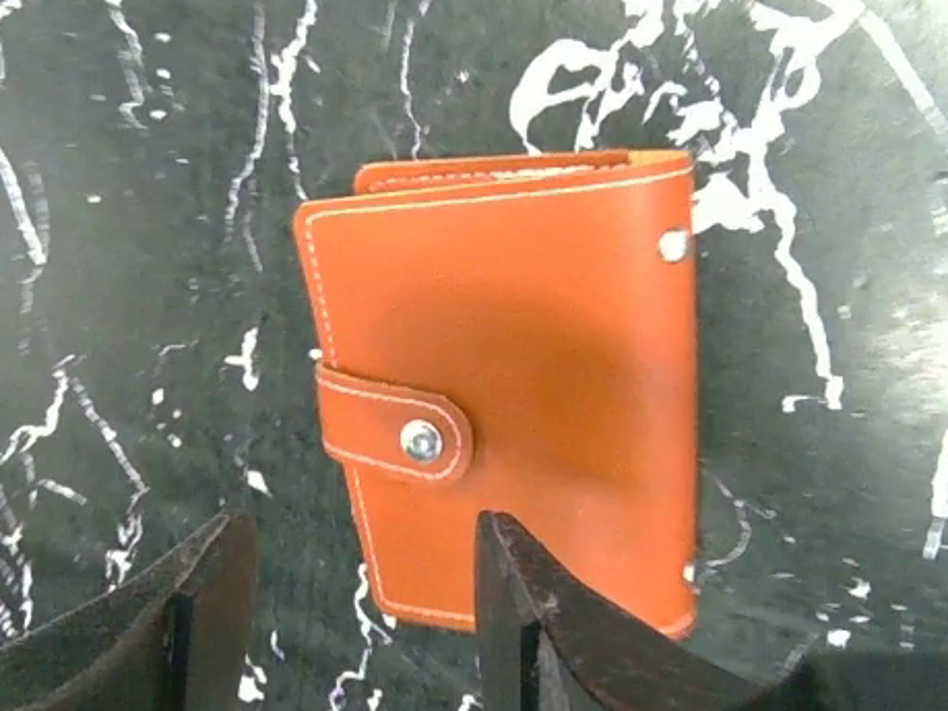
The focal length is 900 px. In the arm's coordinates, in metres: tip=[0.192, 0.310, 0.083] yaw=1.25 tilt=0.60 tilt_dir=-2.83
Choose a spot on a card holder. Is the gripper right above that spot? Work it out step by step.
Card holder: pixel (498, 269)
Spot straight below the gripper: (451, 424)
Offset right in the image ~ 0.008 m
Offset up in the image ~ 0.033 m
Image right, in the arm's axes = (cos(yaw), sin(yaw)) = (cos(1.25), sin(1.25)) = (0.315, 0.949)
Image up, in the arm's axes = (-sin(yaw), cos(yaw)) = (-0.949, 0.315)
Move = offset right * image right + offset up * image up = 0.008 * (0.315, 0.949) + 0.033 * (-0.949, 0.315) = (-0.029, 0.018) m
Target = tip + move = (0.192, 0.310) + (-0.029, 0.018) = (0.163, 0.328) m
Length of the move = sqrt((-0.029)**2 + 0.018**2) = 0.034 m
Lined up (within 0.02 m)? 0.034 >= 0.02, so no
